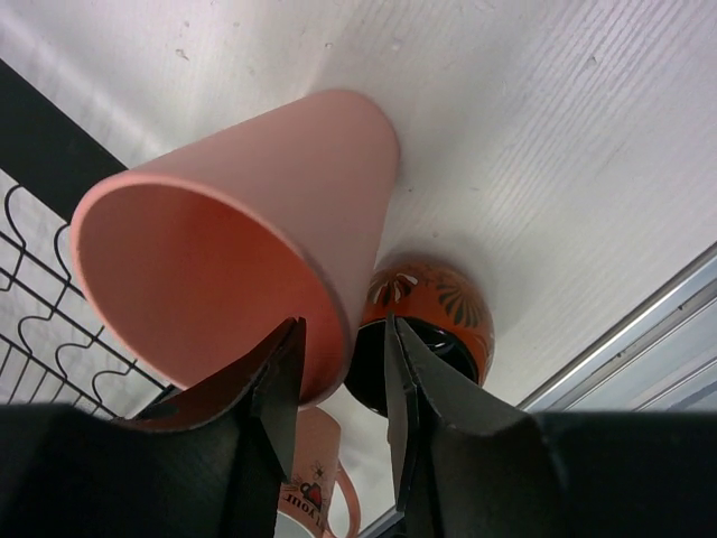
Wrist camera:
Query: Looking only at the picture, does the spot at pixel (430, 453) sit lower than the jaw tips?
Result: Yes
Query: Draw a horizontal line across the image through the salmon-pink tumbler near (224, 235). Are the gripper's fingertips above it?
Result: No
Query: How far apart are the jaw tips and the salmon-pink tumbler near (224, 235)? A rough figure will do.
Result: Roughly 6 cm
